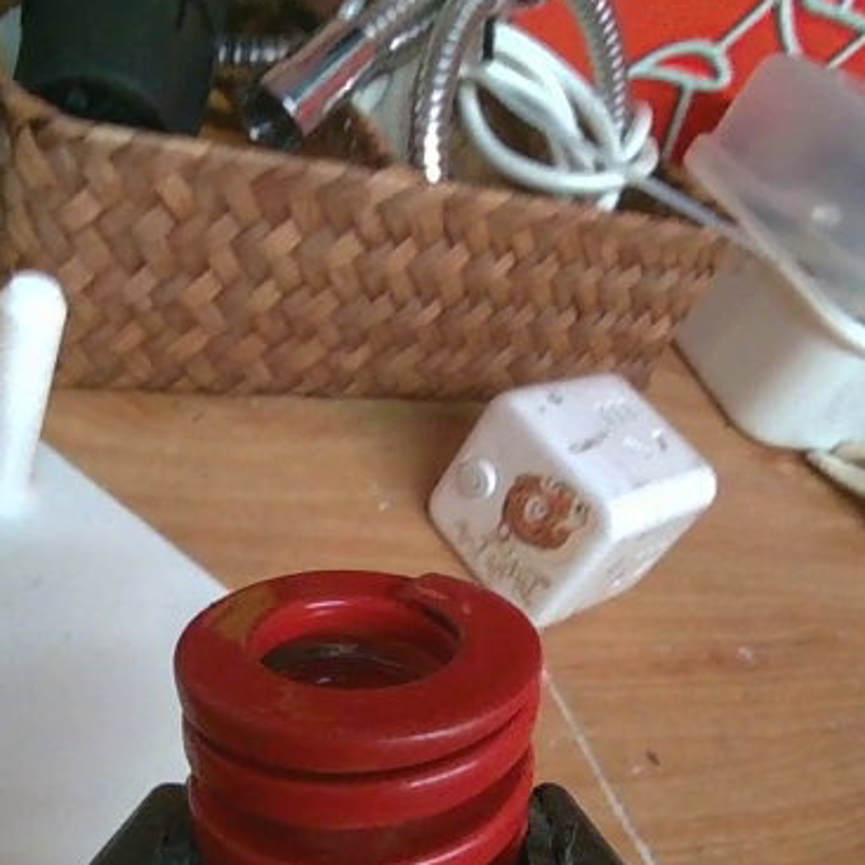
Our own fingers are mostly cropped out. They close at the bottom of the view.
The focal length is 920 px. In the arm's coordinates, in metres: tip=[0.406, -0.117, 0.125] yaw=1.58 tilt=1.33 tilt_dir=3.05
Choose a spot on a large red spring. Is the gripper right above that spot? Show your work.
Large red spring: at (357, 705)
Where the gripper would land: (362, 829)
Gap right in the picture ≈ -0.013 m
Gap up in the picture ≈ -0.010 m (measured in the arm's xy plane; from this camera angle, the point appears above the landing spot)
Picture right, in the arm's axes = (cos(yaw), sin(yaw)) = (cos(1.58), sin(1.58)) = (-0.009, 1.000)
Picture up, in the arm's axes = (-sin(yaw), cos(yaw)) = (-1.000, -0.009)
Move = gap right × picture right + gap up × picture up = -0.013 × (-0.009, 1.000) + (-0.010) × (-1.000, -0.009) = (0.010, -0.013) m
Target = tip + move = (0.406, -0.117) + (0.010, -0.013) = (0.416, -0.130) m
Distance to move = √(0.010² + (-0.013)²) = 0.016 m
Lined up (within 0.02 m)? 0.016 < 0.02, so yes
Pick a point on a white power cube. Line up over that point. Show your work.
White power cube: at (571, 489)
Where the gripper would land: (362, 829)
Gap right in the picture ≈ 0.080 m
Gap up in the picture ≈ 0.146 m
Picture right, in the arm's axes = (cos(yaw), sin(yaw)) = (cos(1.58), sin(1.58)) = (-0.009, 1.000)
Picture up, in the arm's axes = (-sin(yaw), cos(yaw)) = (-1.000, -0.009)
Move = gap right × picture right + gap up × picture up = 0.080 × (-0.009, 1.000) + 0.146 × (-1.000, -0.009) = (-0.147, 0.079) m
Target = tip + move = (0.406, -0.117) + (-0.147, 0.079) = (0.259, -0.038) m
Distance to move = √((-0.147)² + 0.079²) = 0.167 m
Already lined up (within 0.02 m)? 0.167 ≥ 0.02, so no
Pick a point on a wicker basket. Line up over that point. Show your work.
Wicker basket: at (222, 269)
Where the gripper would land: (362, 829)
Gap right in the picture ≈ -0.026 m
Gap up in the picture ≈ 0.189 m
Picture right, in the arm's axes = (cos(yaw), sin(yaw)) = (cos(1.58), sin(1.58)) = (-0.009, 1.000)
Picture up, in the arm's axes = (-sin(yaw), cos(yaw)) = (-1.000, -0.009)
Move = gap right × picture right + gap up × picture up = -0.026 × (-0.009, 1.000) + 0.189 × (-1.000, -0.009) = (-0.189, -0.028) m
Target = tip + move = (0.406, -0.117) + (-0.189, -0.028) = (0.217, -0.145) m
Distance to move = √((-0.189)² + (-0.028)²) = 0.191 m
Already lined up (within 0.02 m)? 0.191 ≥ 0.02, so no
